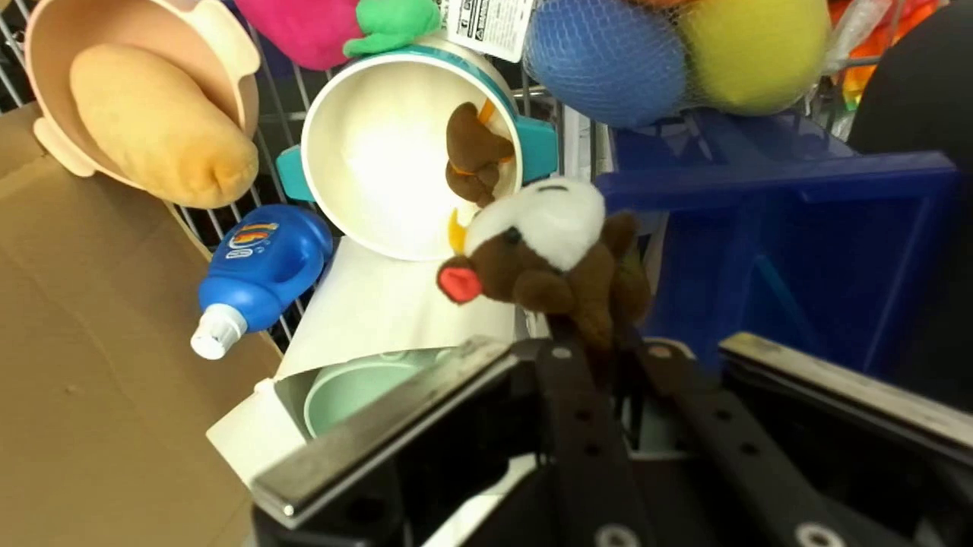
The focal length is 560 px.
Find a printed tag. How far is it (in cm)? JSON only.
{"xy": [484, 23], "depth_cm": 29.5}
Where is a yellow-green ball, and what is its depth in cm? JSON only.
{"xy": [755, 39], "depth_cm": 26.4}
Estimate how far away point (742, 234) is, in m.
0.366
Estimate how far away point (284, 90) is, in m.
0.354
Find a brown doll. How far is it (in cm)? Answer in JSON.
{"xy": [542, 249], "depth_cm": 16.4}
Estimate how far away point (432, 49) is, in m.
0.294
